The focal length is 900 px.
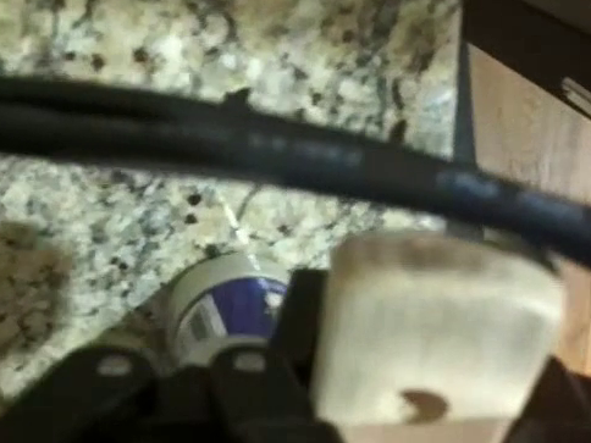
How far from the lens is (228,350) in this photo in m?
0.130

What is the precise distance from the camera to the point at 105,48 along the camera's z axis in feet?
0.770

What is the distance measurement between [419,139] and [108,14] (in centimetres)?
10.4

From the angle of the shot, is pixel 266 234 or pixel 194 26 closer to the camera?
pixel 194 26

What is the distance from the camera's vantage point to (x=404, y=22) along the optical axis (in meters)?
0.261

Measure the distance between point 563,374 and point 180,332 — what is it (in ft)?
0.491

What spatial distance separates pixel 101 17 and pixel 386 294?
0.458 ft

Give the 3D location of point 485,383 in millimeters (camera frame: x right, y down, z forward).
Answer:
(25, 22, 126)

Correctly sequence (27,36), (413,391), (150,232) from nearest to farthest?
(413,391) < (27,36) < (150,232)

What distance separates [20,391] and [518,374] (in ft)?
0.629

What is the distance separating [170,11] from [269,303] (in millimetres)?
86

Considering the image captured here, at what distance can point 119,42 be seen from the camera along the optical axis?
23.5 cm

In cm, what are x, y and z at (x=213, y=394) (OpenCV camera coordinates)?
(-1.1, 2.3, 12.0)

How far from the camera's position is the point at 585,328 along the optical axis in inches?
63.17

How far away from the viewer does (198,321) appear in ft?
0.847

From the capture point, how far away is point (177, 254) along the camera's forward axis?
0.271 m

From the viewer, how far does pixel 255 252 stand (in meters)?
0.279

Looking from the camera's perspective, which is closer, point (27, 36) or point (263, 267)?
point (27, 36)

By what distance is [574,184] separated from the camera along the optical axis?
1516mm

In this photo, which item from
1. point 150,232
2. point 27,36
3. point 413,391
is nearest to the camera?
point 413,391

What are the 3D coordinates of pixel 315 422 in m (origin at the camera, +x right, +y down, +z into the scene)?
(0.002, 0.024, 0.106)
